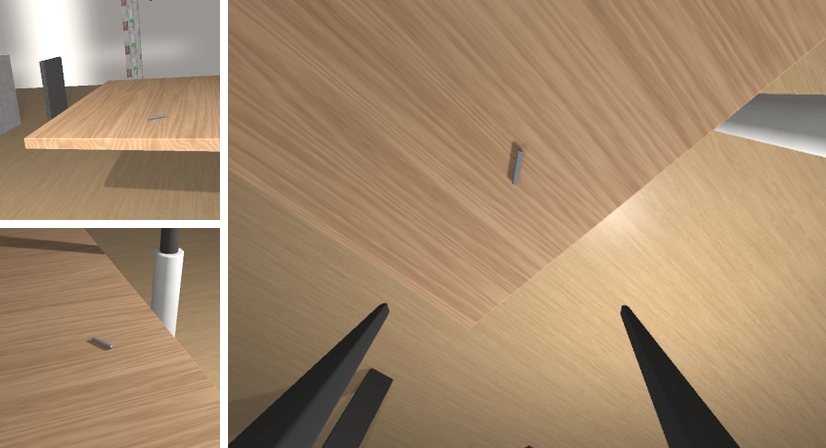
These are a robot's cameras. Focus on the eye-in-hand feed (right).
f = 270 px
Work out how far the spot at pixel (823, 267) is from the spot at pixel (269, 90). Give it in meters.
1.98m.
Not the pixel distance, the real one: how far is the spot at pixel (241, 217) from the spot at pixel (629, 18) (meters)?
1.79m.
Depth to the spot at pixel (744, 3), please. Give it in meters.
0.29m.
Depth estimate for the spot at pixel (629, 18), please. Give it in meters.
0.30m.
Depth check: is the spot at pixel (269, 90) in front of the spot at pixel (823, 267) from the camera's point of view?
Yes.
Any idea how far the spot at pixel (441, 377) is from the spot at pixel (744, 3) (meters)?
2.09m.
please estimate depth for the spot at pixel (441, 377)
Give it in meters.
1.77m.
